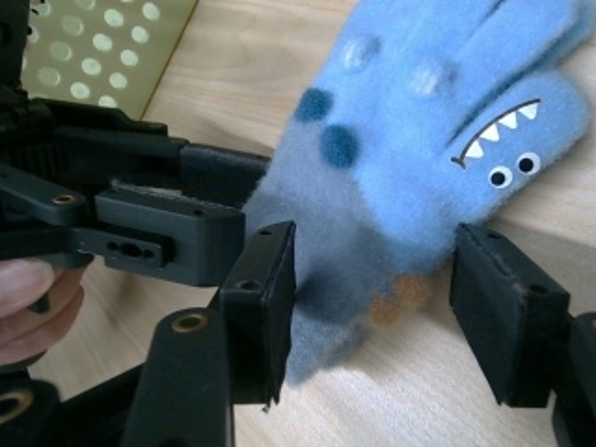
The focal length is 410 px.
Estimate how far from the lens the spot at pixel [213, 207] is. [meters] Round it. 0.12 m
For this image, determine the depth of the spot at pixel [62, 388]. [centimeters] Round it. 26 cm
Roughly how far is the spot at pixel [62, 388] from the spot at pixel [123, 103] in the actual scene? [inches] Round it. 7 in
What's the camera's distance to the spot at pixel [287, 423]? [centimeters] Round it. 14 cm
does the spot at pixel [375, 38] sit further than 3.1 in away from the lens Yes
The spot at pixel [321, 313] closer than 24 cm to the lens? Yes
